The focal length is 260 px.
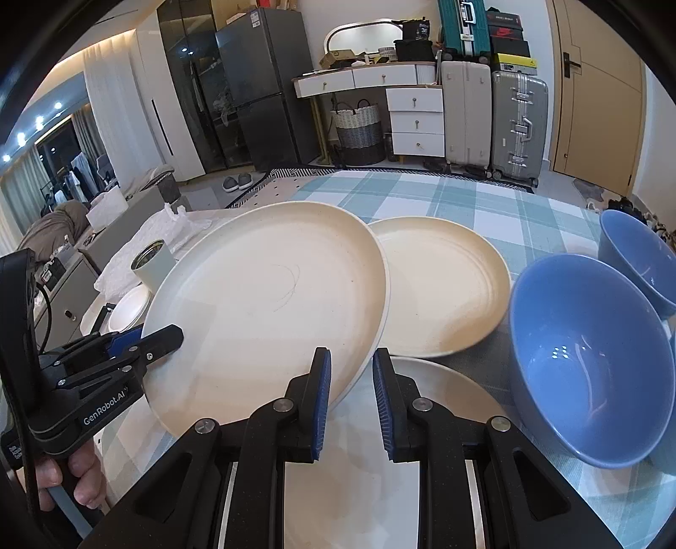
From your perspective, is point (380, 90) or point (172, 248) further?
point (380, 90)

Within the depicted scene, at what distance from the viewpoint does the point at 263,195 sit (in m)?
1.62

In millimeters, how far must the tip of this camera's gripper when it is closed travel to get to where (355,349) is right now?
14

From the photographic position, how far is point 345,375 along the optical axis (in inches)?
5.19

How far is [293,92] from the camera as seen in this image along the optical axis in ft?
4.69

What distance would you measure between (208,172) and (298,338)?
2.91 m

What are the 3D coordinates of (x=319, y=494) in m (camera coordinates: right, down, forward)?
(-0.022, 0.139, 0.138)

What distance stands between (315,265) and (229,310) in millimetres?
73

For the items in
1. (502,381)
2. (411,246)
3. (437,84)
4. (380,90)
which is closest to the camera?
(502,381)

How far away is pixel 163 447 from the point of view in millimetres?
167

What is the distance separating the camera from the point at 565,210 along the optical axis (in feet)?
1.08

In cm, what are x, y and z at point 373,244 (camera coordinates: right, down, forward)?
(1.5, -3.1, 16.6)

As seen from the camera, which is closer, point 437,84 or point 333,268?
point 333,268

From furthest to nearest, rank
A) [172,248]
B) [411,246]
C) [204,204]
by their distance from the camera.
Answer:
[204,204] → [172,248] → [411,246]

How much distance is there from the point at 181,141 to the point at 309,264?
3.00 meters

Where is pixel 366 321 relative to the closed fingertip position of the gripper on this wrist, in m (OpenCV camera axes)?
(0.008, -0.020, 0.021)

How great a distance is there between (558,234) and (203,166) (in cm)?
298.0

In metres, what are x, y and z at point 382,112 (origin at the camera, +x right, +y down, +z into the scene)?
(0.229, -1.291, 1.527)

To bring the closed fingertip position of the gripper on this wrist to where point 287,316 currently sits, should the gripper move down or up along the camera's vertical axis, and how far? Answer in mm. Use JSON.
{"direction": "up", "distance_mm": 20}

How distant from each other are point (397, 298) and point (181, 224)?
65.4 centimetres

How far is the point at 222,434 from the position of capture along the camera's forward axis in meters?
0.07

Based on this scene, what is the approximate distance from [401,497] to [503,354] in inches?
5.73

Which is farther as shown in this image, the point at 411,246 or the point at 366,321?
the point at 411,246

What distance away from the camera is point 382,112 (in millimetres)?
1520

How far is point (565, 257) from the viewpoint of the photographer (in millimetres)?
148

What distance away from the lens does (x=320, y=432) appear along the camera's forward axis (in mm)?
72

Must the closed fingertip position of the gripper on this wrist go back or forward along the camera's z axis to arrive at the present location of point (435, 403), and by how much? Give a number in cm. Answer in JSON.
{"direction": "back", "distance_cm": 5.3}
